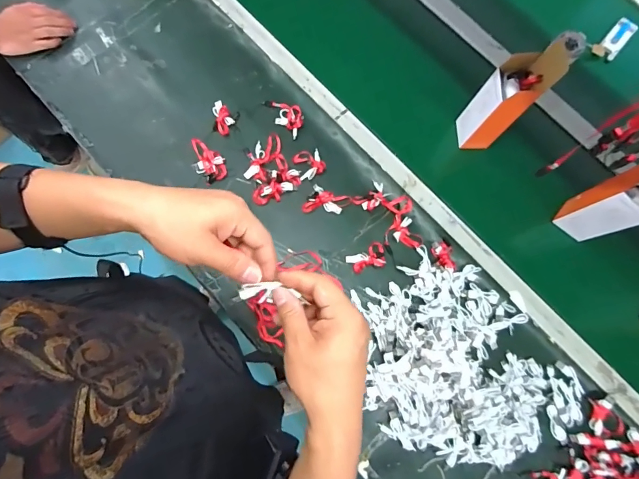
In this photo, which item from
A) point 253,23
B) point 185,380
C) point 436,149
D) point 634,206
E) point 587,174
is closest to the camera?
point 185,380

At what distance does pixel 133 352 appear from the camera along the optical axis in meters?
0.313

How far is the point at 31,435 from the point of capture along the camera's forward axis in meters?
0.213

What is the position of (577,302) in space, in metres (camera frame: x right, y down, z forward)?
(0.564, 0.137, 0.872)

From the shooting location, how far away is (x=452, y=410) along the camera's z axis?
0.679 meters

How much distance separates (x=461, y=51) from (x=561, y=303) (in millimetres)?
613

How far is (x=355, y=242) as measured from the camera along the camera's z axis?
0.753 metres

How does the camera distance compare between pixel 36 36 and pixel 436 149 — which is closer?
pixel 36 36

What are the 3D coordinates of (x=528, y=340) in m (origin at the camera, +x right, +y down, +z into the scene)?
(0.379, 0.183, 0.721)

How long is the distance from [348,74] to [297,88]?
1.161ft

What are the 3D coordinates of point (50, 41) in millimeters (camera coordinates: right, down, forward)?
(-559, -412, 809)

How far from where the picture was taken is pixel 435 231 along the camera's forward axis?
75.5cm

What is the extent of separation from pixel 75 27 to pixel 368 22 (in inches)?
26.69

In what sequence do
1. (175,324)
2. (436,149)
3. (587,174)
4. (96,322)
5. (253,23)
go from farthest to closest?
1. (436,149)
2. (253,23)
3. (587,174)
4. (175,324)
5. (96,322)

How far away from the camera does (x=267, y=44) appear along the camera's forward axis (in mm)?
848

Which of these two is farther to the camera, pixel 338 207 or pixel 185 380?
pixel 338 207

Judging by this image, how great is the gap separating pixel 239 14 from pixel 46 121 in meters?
0.578

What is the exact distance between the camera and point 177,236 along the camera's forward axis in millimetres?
339

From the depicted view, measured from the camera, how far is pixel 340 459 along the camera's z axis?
31.3cm

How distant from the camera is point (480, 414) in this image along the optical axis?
643 mm

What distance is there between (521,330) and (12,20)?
1161 mm

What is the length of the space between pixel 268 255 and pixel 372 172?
45.5 centimetres

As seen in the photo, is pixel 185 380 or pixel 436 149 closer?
pixel 185 380
